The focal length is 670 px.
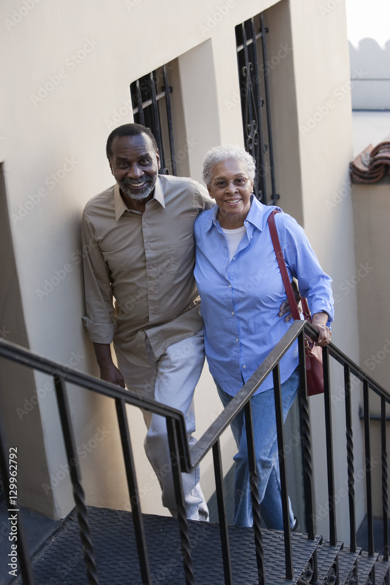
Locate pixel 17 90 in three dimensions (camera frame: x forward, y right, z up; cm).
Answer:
(258, -68, 77)

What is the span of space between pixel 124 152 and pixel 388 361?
4856 millimetres

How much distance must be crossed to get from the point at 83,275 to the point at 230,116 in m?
1.86

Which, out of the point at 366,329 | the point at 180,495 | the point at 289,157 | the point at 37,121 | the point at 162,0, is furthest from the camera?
the point at 366,329

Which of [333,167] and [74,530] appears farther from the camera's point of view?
[333,167]

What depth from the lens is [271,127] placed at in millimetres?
5516

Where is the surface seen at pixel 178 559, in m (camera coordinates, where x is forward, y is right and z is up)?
(2.61, -0.06, -1.03)

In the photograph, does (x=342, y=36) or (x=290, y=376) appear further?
(x=342, y=36)

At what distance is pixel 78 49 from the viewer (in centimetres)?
291

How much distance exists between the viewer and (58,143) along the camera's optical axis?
282 centimetres

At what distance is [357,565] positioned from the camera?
3.02m

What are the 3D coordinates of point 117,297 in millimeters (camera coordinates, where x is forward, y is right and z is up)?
(3051, -349, -22)

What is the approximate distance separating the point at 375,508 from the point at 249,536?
210 inches

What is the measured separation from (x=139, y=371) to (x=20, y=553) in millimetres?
1758

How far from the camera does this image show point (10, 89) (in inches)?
100

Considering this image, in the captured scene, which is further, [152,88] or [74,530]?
[152,88]

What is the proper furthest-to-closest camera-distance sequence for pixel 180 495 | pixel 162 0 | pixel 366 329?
pixel 366 329 > pixel 162 0 > pixel 180 495

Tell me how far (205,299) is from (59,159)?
85 centimetres

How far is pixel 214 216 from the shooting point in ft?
9.49

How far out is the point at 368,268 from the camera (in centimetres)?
682

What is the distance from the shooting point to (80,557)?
8.89 ft

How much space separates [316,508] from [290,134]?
3.80m

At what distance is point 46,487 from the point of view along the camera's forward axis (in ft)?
9.77
